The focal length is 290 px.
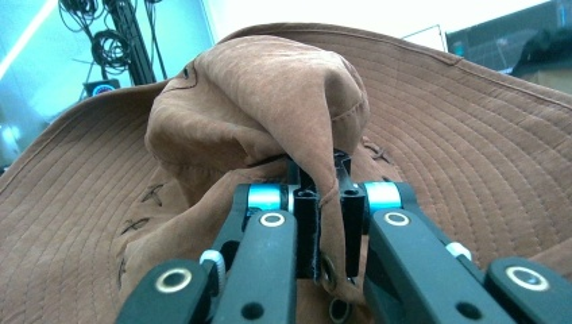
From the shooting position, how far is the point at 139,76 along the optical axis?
1355 mm

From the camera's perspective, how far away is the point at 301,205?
3.41 inches

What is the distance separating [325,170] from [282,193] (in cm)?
1.5

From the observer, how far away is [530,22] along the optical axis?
137.8 cm

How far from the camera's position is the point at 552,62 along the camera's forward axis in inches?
43.16

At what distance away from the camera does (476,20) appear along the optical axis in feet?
4.907

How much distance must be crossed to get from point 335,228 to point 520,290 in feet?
0.141

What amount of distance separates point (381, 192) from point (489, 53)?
1.822 meters

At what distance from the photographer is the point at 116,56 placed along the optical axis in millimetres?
1300

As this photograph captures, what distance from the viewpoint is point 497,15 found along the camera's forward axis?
1440 millimetres

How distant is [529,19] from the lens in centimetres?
137.9

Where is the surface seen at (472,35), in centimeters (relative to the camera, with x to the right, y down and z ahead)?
(96.8, -65.1, 150.5)

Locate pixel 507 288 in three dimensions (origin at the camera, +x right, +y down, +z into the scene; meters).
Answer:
(0.040, 0.023, 0.052)

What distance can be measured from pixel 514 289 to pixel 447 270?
0.42 inches

